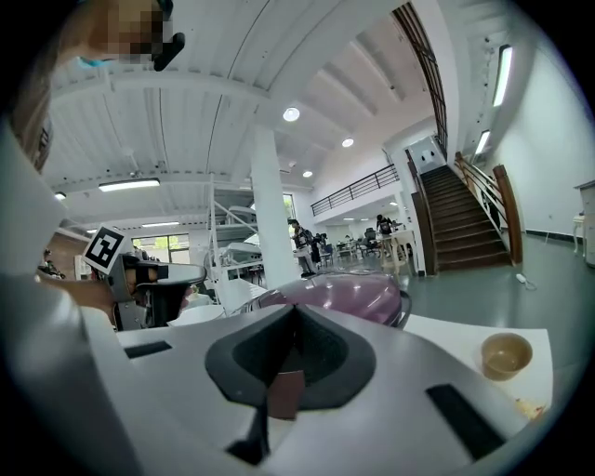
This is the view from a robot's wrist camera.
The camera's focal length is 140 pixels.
the spot at pixel column 216, row 131 z-depth - 5 ft
farther target (the spot at pixel column 183, row 166, the spot at pixel column 348, row 178) - the spot at pixel column 348, row 178
the spot at pixel column 216, row 131 / the spot at pixel column 320, row 108 distance - 16 ft
range to the spot at pixel column 376, row 191 - 19 ft
Euclidean distance the spot at pixel column 244, row 225 to the spot at pixel column 361, row 285 - 5 ft
